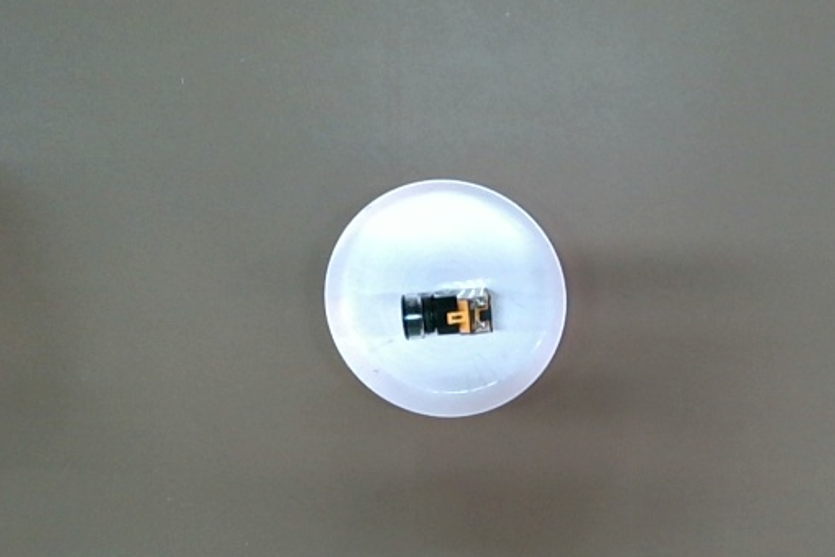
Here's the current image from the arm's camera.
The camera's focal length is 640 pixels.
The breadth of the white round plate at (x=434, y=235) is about 18.5 centimetres.
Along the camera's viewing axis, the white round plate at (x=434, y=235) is 48.6 centimetres out.
